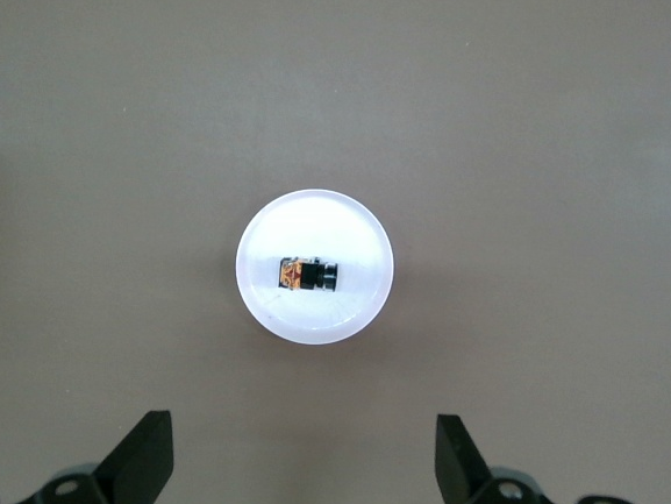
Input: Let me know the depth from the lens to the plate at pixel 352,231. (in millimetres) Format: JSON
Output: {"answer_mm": 538}
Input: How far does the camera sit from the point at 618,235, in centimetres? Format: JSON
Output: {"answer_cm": 55.7}
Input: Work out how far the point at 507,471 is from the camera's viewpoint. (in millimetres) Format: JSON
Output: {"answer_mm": 594}
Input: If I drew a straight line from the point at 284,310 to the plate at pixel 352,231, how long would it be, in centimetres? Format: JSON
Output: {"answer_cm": 12.7}
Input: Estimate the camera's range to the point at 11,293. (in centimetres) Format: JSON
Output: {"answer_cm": 53.5}
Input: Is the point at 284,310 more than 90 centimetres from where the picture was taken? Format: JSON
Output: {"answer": false}
